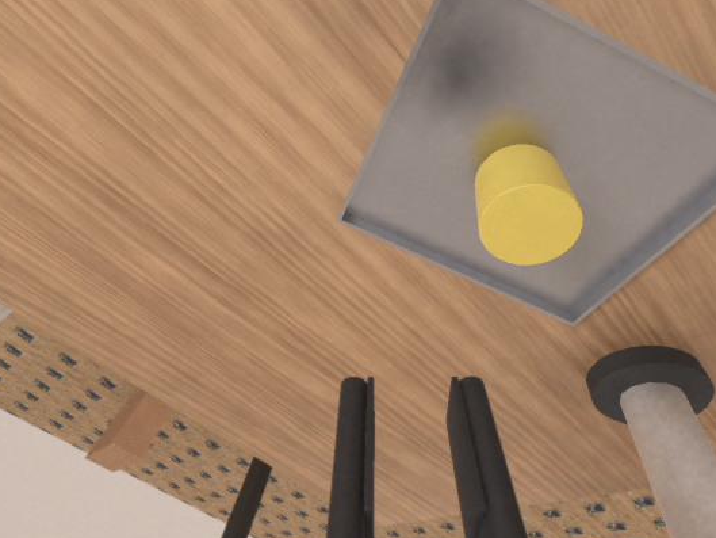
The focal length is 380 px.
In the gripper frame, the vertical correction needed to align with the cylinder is 0.02 m up.
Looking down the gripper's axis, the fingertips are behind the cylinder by 0.10 m.
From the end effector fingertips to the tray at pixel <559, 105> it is 0.18 m.
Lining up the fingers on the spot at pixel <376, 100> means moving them 0.01 m to the left and 0.06 m up.
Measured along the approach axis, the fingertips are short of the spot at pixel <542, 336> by 0.16 m.
